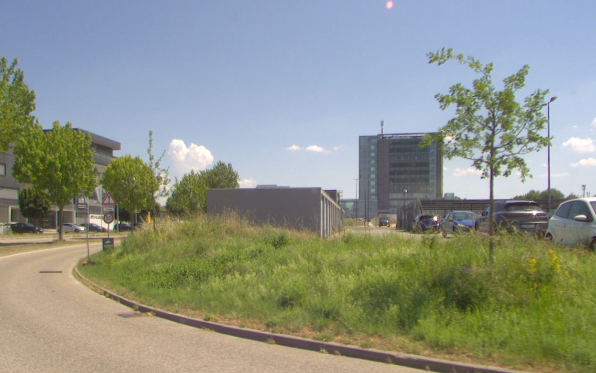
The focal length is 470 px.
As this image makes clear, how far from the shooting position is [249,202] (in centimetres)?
2223

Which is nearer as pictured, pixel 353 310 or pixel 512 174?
pixel 353 310

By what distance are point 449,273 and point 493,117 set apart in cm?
255

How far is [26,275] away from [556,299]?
15.6m

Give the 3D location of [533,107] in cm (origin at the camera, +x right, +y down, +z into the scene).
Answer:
(360, -113, 752)

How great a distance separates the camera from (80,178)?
36.3m

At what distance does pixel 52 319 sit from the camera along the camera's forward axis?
8.14 m

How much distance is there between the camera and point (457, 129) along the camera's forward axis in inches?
289

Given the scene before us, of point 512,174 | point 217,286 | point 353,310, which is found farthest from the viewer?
point 217,286

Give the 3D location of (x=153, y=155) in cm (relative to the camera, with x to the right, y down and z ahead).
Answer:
(-563, -113, 1819)

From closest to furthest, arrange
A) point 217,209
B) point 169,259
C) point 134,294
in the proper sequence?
point 134,294, point 169,259, point 217,209

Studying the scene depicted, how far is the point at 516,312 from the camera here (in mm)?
6394

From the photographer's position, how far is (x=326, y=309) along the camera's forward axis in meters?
7.25

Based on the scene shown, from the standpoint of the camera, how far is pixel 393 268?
9416 millimetres

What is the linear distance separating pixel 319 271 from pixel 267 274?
46.0 inches

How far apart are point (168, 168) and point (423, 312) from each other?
1401 cm

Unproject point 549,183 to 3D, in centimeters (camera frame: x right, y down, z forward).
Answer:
(2041, -13, 3937)

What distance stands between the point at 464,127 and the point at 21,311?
876 centimetres

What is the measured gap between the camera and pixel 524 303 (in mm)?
6633

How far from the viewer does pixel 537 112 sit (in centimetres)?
749

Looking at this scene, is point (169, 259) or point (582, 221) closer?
point (582, 221)

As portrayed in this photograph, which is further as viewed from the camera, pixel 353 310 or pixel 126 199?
pixel 126 199

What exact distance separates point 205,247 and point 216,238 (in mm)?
3452
